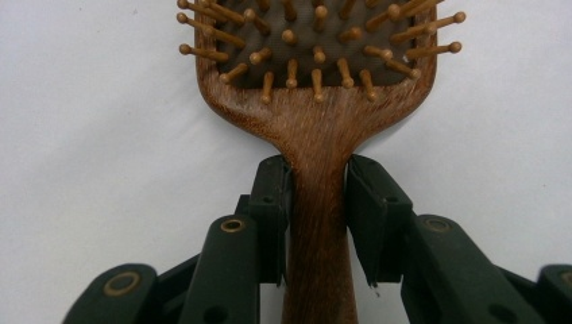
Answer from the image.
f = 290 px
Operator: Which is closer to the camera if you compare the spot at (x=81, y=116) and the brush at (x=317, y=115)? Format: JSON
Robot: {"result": "brush at (x=317, y=115)"}
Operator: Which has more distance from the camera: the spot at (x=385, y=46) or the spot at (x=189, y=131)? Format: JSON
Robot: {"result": "spot at (x=189, y=131)"}
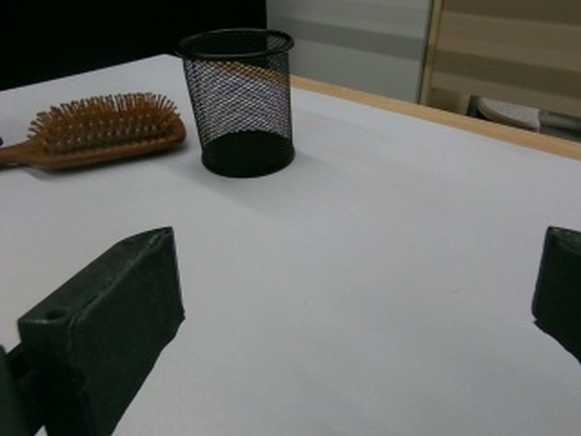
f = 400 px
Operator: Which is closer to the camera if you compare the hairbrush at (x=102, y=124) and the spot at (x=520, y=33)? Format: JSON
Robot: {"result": "hairbrush at (x=102, y=124)"}
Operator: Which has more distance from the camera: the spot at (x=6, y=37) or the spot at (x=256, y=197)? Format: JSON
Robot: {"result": "spot at (x=6, y=37)"}
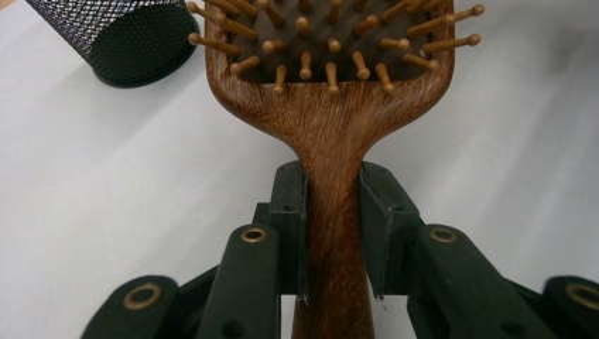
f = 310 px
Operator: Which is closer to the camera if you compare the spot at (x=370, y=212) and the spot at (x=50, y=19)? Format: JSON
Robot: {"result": "spot at (x=370, y=212)"}
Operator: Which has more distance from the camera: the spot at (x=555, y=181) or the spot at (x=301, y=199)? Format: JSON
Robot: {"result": "spot at (x=555, y=181)"}
